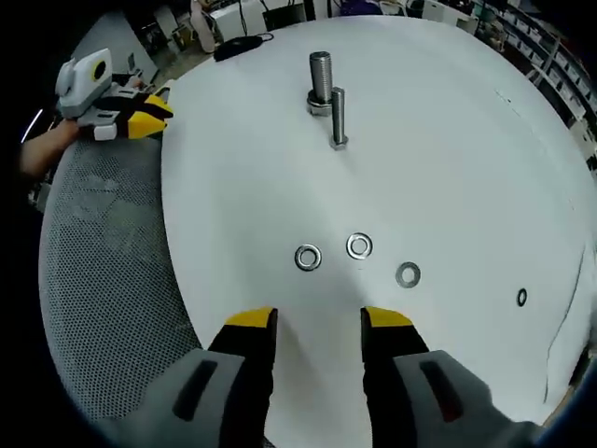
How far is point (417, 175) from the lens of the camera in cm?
15.2

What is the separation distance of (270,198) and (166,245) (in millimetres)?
141

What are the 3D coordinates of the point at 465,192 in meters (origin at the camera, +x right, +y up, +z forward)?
(0.146, 0.027, 0.141)

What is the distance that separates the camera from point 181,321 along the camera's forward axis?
0.490 feet

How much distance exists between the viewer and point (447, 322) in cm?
11.2

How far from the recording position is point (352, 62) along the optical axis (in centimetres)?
22.0

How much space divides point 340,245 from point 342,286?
3.0 cm

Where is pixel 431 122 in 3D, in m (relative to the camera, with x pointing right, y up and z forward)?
(0.135, 0.111, 0.169)

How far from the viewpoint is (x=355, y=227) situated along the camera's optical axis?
0.145m

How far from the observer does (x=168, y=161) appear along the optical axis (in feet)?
0.660

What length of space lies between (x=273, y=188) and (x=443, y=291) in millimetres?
164

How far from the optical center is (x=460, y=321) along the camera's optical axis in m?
0.109

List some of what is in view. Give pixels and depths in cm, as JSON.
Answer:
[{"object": "thinner stud", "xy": [338, 117], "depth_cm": 13.6}, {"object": "white table", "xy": [466, 140], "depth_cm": 15.8}, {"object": "thick threaded stud", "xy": [319, 79], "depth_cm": 14.6}]

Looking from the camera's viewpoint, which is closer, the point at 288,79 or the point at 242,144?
the point at 242,144

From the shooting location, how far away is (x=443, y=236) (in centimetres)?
13.3

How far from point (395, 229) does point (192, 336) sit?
8.46 inches

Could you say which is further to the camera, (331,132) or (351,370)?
(331,132)
